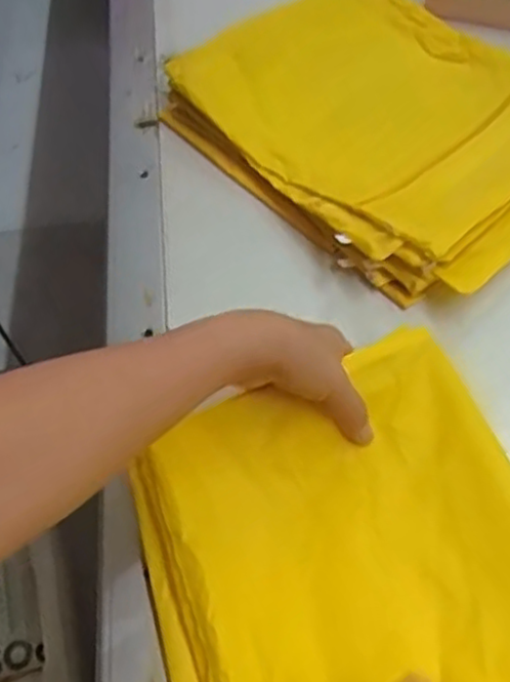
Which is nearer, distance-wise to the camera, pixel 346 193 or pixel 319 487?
pixel 319 487

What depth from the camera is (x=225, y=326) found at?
419mm

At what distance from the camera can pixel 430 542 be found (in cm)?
46.1

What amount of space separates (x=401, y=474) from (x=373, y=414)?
0.043 m

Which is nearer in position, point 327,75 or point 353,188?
point 353,188

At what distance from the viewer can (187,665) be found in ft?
1.431

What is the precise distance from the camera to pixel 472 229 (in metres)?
0.574

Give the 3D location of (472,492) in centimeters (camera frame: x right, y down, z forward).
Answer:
(14.2, 9.9, 47.3)

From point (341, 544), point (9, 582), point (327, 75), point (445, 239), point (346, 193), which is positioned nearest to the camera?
point (341, 544)

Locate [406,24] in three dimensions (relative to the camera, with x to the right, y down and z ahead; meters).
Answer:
(0.162, -0.340, 0.767)

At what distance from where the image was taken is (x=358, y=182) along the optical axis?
24.86 inches

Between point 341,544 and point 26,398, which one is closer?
point 26,398

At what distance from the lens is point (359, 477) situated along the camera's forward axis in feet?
1.577

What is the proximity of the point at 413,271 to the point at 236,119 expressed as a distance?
0.814ft

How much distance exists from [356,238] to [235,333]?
0.668 ft

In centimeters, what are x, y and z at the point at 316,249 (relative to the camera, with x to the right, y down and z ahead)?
(5.5, -8.0, 63.8)

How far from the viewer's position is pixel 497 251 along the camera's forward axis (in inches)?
22.63

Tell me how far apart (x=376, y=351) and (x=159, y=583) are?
0.209m

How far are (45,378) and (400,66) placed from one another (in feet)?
1.788

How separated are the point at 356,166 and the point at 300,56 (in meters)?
0.171

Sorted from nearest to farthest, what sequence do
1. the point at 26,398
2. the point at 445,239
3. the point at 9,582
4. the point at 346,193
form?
the point at 26,398
the point at 445,239
the point at 346,193
the point at 9,582

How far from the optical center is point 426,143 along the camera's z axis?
0.656 m

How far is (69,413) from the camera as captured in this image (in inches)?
13.43
